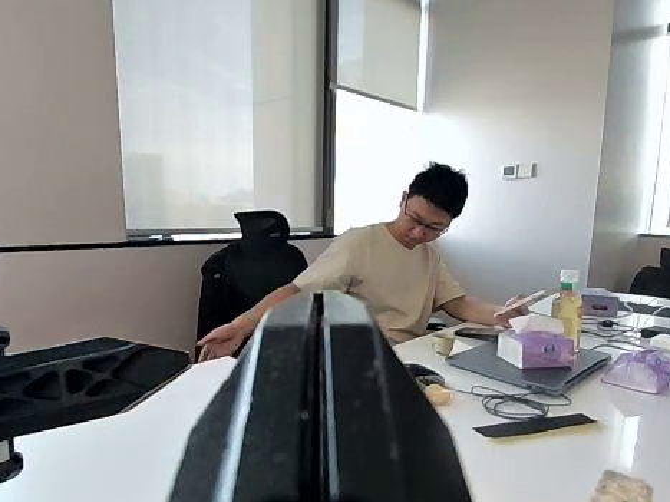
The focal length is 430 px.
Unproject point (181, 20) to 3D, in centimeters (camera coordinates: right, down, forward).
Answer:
(-53.7, -80.4, 158.3)

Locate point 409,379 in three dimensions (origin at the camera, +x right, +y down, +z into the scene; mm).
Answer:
(12, 20, 68)

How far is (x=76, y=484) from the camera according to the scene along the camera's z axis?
19.84 inches

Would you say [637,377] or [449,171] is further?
[449,171]

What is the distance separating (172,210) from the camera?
5.271 ft

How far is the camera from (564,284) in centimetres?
99.0

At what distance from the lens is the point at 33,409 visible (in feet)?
0.551

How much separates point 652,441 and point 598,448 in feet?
0.325

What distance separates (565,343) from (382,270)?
503 mm

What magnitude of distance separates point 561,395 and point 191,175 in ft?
4.567

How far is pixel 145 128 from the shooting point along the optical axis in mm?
1520

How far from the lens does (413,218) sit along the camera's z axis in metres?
1.205

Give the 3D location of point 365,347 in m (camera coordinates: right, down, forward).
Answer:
(0.005, 0.016, 0.071)

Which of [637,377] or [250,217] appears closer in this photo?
[637,377]

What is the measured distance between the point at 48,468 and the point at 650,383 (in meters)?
0.990

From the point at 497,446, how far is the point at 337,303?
2.095 feet

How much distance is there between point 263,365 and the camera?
0.225 ft

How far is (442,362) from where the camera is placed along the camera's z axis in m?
0.947

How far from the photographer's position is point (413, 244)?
1.247 m
